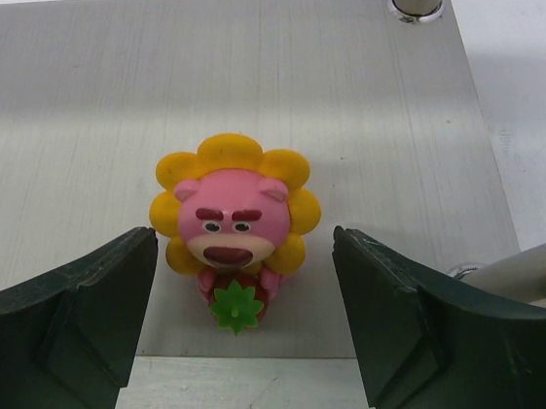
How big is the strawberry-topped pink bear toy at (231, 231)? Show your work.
True size ≈ 5.6 cm
Edges: (166, 259), (314, 197)
Size in the image = √((314 - 166)² + (259 - 197)²) = 160 px
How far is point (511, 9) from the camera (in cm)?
28.8
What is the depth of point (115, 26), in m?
0.222
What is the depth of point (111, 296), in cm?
10.3
